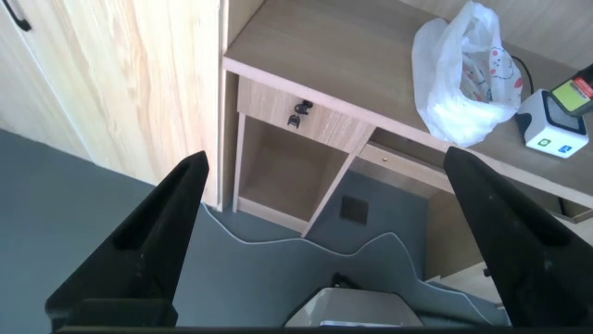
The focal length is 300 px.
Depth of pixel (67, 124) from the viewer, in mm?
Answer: 937 millimeters
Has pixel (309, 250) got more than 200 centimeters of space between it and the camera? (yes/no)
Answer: no
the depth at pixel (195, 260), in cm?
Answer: 101.6 centimeters
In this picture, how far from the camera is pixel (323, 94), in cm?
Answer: 55.4 centimeters
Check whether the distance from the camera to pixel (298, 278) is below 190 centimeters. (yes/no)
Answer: yes
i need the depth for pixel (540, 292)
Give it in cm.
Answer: 7.9 centimeters
